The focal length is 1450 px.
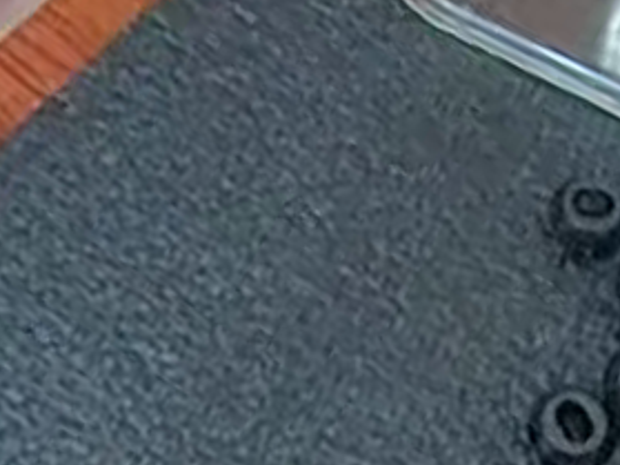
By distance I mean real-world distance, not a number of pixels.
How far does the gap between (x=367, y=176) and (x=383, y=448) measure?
65mm

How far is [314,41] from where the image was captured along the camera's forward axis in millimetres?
357

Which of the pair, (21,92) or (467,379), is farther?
(21,92)

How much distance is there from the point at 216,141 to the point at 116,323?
0.167ft

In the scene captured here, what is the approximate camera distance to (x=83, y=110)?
1.145 ft

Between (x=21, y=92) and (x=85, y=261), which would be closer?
(x=85, y=261)

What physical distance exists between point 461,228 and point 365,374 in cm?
4.2

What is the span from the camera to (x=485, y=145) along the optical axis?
0.343 metres

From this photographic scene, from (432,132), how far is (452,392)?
0.064 meters

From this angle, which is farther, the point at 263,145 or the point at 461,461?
the point at 263,145

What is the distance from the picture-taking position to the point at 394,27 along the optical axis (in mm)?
357

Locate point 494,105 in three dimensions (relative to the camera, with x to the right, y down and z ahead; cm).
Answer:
(4.4, -3.0, 34.6)

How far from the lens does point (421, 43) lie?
0.354 meters

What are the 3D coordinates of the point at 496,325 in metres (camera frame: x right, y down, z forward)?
(0.042, 0.021, 0.325)

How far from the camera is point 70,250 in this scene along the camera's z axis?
1.094 ft

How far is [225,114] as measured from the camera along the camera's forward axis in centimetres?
35.0

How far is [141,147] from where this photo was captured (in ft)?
1.134

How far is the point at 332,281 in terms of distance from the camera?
33.0cm

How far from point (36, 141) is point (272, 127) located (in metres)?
0.055

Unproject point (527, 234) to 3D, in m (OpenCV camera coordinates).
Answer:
(0.050, 0.001, 0.332)

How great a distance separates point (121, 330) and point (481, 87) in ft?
0.338
